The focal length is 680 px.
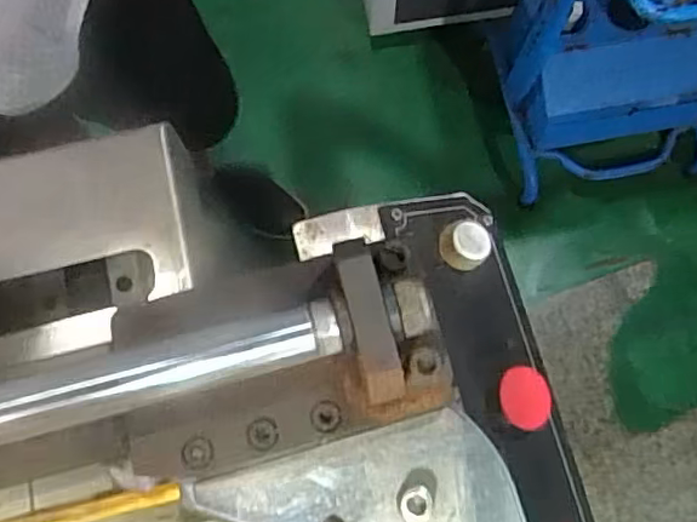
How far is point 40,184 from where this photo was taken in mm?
389

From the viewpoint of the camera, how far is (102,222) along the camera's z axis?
38.5 centimetres

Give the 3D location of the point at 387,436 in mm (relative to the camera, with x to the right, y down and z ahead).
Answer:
(19, 86, 345)

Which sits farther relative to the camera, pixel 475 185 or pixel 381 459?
pixel 475 185

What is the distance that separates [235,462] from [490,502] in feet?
0.402

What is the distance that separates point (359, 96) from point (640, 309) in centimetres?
68.3

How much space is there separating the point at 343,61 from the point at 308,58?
0.074 m

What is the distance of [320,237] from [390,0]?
2.757ft

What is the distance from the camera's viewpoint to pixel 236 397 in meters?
0.327

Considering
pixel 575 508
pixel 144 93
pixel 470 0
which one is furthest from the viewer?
pixel 470 0

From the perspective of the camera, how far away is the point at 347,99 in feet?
4.519

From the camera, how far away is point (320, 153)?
138.0cm

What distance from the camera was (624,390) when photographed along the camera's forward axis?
4.110 feet

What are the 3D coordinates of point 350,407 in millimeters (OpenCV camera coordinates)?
(1, 67, 325)

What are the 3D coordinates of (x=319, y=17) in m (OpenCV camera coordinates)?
(-0.060, -0.508, 1.385)

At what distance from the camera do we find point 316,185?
1.372 meters

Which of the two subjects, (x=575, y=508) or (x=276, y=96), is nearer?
(x=575, y=508)

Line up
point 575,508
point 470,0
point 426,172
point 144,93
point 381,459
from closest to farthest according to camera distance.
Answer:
point 381,459, point 575,508, point 144,93, point 470,0, point 426,172

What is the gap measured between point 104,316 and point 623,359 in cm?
111.2

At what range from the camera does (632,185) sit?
1.226 m

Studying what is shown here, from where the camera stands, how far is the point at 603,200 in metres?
1.241

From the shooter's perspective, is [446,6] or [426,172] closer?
[446,6]
